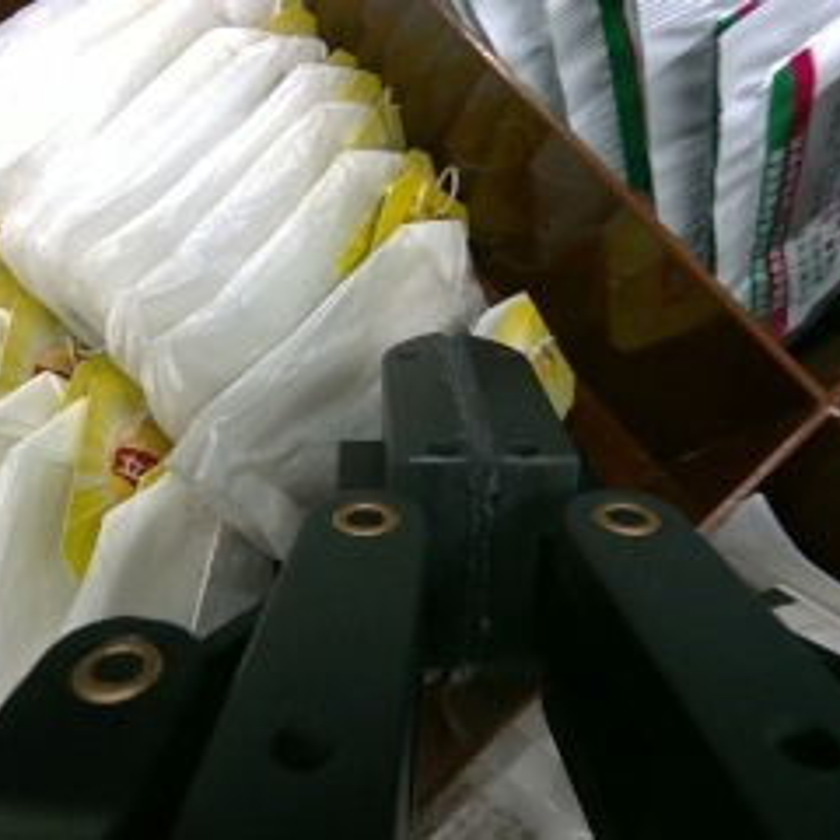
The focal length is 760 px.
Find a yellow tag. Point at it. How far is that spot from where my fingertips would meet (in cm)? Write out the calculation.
Where the fingertips would meet: pixel (463, 434), depth ≈ 11.2 cm
Yellow tag: pixel (36, 351), depth ≈ 11.2 cm
Ahead = object depth - fingertip depth = 11.2 - 11.2 = 0.0 cm
Right of the fingertips ≈ -6.3 cm
Down from the fingertips ≈ -1.2 cm
Total distance = sqrt(ahead^2 + right^2 + down^2) = sqrt(0.0^2 + (-6.3)^2 + (-1.2)^2) = 6.4 cm
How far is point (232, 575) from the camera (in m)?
0.11
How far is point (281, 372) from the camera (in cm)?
10.5
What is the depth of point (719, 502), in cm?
9.2
